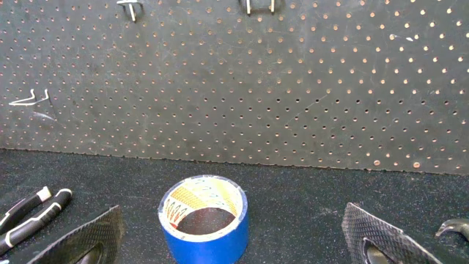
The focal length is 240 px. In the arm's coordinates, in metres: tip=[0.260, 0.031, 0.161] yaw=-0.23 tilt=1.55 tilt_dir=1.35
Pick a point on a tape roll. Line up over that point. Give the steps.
Tape roll: pixel (204, 202)
Going straight down, the gripper lands: below the image
Error right in the image ≈ -0.046 m
Error up in the image ≈ 0.145 m
Image right, in the arm's axes = (cos(yaw), sin(yaw)) = (cos(-0.23), sin(-0.23)) = (0.974, -0.228)
Image up, in the arm's axes = (-sin(yaw), cos(yaw)) = (0.228, 0.974)
Move = error right · image right + error up · image up = -0.046 · (0.974, -0.228) + 0.145 · (0.228, 0.974) = (-0.012, 0.152) m
New position = tip + move = (0.260, 0.031) + (-0.012, 0.152) = (0.248, 0.183) m
Distance to move = √((-0.012)² + 0.152²) = 0.152 m
Lined up before the move (within 0.02 m)? 0.152 ≥ 0.02, so no
